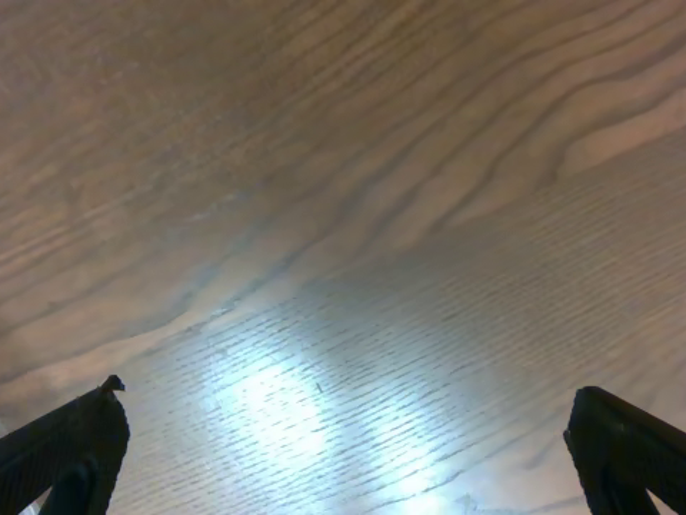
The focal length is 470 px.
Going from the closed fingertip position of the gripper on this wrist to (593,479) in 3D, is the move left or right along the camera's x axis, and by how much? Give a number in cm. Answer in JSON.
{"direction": "right", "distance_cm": 4.6}

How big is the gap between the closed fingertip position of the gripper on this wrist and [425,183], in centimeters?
18.4

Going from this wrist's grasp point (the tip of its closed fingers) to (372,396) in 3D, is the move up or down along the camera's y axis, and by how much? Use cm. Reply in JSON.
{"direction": "down", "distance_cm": 5.3}

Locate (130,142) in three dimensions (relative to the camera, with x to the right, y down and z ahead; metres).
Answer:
(-0.112, -0.061, 0.244)

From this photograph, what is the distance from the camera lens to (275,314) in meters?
0.27

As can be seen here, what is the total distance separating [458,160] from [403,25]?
7.5 cm

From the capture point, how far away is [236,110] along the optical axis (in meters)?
0.24

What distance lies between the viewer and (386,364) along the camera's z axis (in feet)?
0.94

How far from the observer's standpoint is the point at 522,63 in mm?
242

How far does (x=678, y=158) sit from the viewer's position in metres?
0.26

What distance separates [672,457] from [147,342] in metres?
0.27

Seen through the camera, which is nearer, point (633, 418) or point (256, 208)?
point (633, 418)

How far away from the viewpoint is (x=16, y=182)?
0.812 ft

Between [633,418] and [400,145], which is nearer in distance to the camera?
[633,418]

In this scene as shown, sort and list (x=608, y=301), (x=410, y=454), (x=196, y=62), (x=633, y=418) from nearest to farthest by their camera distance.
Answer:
(x=633, y=418) → (x=196, y=62) → (x=608, y=301) → (x=410, y=454)

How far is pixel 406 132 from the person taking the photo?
24.9 centimetres

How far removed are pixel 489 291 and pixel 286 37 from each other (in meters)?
0.18

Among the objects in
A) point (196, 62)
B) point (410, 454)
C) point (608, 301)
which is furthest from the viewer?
point (410, 454)

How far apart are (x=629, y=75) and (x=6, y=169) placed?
1.107ft

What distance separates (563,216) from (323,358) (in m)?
0.16

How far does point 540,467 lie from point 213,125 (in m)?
0.30

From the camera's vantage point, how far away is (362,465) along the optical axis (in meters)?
0.30

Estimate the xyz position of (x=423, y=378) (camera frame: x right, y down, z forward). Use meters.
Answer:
(0.050, 0.075, 0.289)

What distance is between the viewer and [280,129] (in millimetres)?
246

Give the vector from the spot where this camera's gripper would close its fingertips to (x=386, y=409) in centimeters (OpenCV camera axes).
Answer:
(2.8, 6.2, 19.9)

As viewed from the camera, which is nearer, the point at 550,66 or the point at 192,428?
the point at 550,66

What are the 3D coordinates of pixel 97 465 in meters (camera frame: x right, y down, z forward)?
(-0.046, 0.039, 0.087)
